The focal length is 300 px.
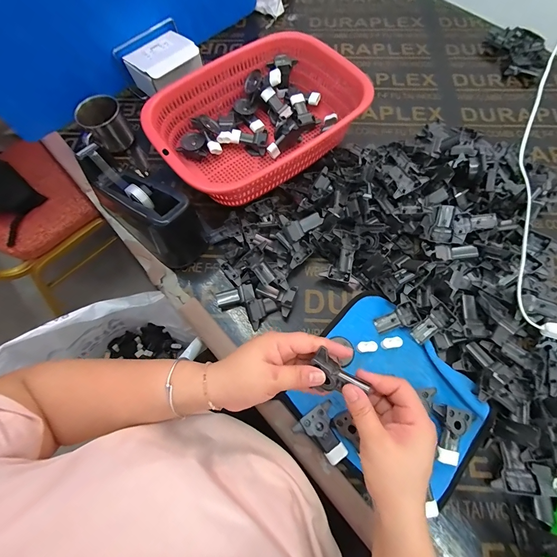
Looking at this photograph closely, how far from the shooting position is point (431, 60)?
2.082 feet

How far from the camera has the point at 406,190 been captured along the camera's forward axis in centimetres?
47.4

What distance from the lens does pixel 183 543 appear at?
20.2 cm

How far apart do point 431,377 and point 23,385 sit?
1.515 ft

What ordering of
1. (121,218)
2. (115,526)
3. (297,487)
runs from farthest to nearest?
(121,218)
(297,487)
(115,526)

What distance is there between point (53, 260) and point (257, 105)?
80.0 centimetres

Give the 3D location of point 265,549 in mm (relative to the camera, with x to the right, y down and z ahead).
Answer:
(-10, 213, 235)

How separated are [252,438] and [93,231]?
33.67 inches

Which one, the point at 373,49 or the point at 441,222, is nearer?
the point at 441,222

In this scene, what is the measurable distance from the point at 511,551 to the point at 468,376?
18.6cm

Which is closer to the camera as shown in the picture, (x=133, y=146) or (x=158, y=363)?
(x=158, y=363)

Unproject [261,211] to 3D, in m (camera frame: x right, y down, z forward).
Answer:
(-0.029, -0.112, 0.503)

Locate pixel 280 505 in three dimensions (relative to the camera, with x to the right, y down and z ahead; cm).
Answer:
(0.2, 23.6, 31.1)

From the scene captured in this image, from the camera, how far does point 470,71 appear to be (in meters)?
0.622

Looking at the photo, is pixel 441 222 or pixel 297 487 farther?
pixel 441 222

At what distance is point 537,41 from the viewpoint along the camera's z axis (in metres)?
0.614

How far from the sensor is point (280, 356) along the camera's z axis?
290mm

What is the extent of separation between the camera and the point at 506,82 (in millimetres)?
610

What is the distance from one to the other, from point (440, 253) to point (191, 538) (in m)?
0.450

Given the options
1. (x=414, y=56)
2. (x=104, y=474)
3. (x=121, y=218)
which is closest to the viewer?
(x=104, y=474)

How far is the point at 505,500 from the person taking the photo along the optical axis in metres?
0.348

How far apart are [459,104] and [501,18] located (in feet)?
2.970

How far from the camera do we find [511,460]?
1.175 feet
